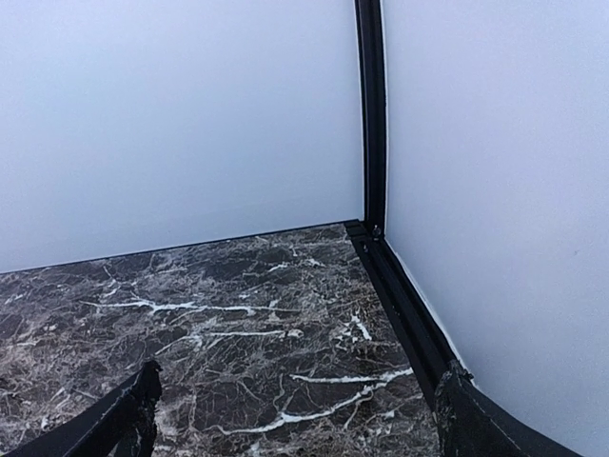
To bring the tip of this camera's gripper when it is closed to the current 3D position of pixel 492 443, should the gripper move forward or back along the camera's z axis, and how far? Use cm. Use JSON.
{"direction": "back", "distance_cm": 3.6}

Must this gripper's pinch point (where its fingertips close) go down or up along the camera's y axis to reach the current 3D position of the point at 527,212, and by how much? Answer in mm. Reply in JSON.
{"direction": "up", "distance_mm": 65}

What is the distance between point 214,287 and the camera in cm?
42.1

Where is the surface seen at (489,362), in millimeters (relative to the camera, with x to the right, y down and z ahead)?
(193, 132, 266)

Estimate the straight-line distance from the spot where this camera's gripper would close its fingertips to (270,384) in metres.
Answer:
0.215

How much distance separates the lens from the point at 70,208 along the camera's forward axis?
485 millimetres

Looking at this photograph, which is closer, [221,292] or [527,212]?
[527,212]

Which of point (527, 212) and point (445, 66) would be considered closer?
point (527, 212)

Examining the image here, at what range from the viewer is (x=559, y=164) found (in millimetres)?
167

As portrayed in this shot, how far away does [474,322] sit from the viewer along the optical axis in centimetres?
29.6

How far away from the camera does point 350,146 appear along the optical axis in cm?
50.9

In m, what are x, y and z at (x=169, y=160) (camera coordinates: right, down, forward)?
(-0.197, -0.107, 0.478)

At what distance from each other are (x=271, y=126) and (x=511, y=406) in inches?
18.48

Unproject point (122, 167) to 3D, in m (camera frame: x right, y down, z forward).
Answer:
(-0.279, -0.100, 0.469)

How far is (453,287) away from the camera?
1.109 ft

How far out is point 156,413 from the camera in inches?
10.16

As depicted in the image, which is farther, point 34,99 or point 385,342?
point 34,99

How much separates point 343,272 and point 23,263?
2.110ft

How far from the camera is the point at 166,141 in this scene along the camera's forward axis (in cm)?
46.3

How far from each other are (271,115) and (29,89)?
420 mm

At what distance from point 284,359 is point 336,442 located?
0.104 metres

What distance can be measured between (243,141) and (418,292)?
13.44 inches

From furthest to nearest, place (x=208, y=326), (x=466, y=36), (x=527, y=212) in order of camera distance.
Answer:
(x=208, y=326) > (x=466, y=36) > (x=527, y=212)

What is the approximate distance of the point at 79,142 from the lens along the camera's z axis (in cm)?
43.8

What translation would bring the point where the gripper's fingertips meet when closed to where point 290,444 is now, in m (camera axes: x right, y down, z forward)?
(-0.004, 0.126, 0.136)

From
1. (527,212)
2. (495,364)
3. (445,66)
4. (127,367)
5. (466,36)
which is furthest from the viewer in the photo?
(127,367)

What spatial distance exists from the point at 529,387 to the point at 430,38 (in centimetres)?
35.5
